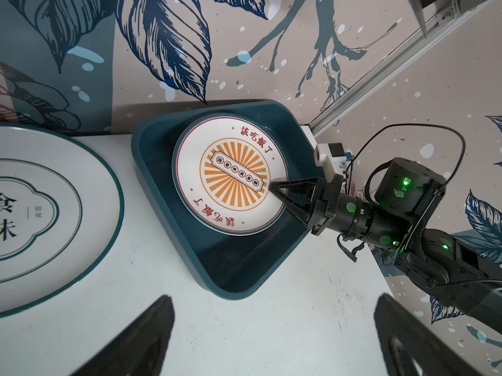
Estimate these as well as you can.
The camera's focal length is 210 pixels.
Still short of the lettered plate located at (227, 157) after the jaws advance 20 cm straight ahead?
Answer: Yes.
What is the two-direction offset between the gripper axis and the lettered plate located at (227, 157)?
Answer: It's 7.1 cm to the left and 3.3 cm down in the gripper's frame.
